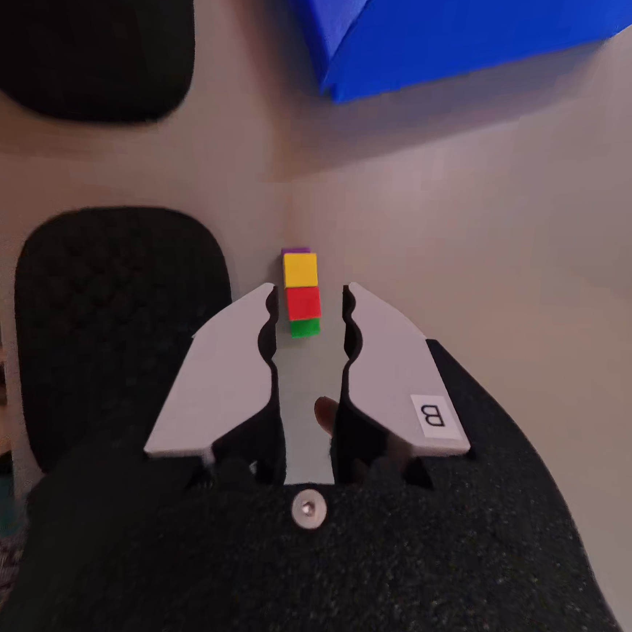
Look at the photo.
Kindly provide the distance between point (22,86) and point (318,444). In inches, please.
It's about 12.0 inches.
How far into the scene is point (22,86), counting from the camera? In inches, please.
Close to 6.8 inches.
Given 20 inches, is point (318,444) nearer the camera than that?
yes
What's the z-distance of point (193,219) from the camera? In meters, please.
0.198 meters from the camera.
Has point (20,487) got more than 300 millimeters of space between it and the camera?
no
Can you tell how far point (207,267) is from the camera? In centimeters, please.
Close to 19.4 centimeters.
